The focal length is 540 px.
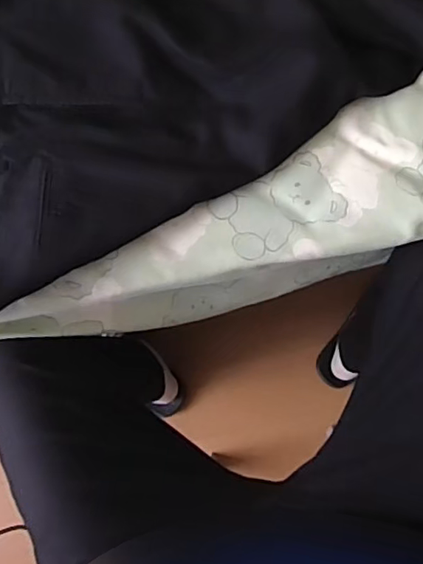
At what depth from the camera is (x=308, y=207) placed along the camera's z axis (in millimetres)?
585

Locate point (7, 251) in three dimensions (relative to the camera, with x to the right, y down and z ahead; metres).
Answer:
(-0.211, -0.034, 0.576)

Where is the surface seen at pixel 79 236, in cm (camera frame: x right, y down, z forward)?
(-13.4, -4.8, 55.9)

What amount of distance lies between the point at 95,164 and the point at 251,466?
2.435ft

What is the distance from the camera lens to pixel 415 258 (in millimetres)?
608

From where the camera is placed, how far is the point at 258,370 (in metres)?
1.110

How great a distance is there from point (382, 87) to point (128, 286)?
365 millimetres

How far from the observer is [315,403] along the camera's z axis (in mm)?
1084

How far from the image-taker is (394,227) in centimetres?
57.6

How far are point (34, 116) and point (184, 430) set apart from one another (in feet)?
2.325

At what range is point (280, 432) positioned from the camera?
1100 millimetres

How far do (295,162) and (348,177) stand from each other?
62mm

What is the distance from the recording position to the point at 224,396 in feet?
3.660

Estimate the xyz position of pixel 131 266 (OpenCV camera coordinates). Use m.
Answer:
(-0.085, -0.018, 0.593)

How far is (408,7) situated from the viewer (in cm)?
57.9

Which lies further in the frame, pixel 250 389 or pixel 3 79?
pixel 250 389

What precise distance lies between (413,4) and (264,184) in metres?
0.273

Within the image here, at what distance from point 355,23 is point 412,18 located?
7.1 centimetres

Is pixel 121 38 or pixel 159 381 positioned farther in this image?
pixel 159 381

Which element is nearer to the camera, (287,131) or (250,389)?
(287,131)

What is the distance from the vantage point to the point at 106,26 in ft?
1.923
